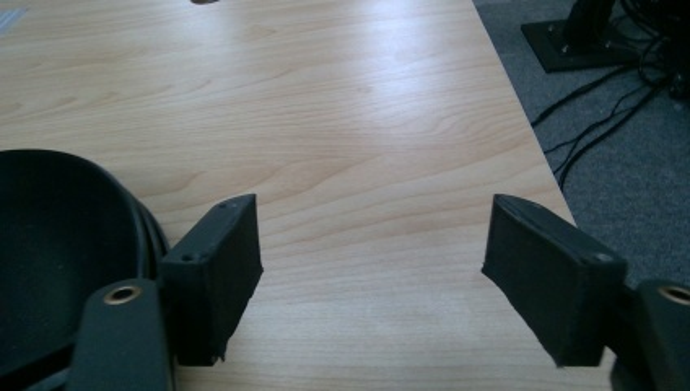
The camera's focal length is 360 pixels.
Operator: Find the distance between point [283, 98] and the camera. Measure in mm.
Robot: Looks like 251 millimeters.
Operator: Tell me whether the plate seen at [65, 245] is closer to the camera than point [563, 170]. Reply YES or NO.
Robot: YES.
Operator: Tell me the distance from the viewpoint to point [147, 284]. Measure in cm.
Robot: Estimated at 6.9 centimeters.
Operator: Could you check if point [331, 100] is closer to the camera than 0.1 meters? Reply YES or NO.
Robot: NO.
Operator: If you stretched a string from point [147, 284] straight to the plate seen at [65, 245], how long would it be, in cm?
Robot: 14.7 centimeters
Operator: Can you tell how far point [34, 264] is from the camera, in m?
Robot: That's 0.177 meters.
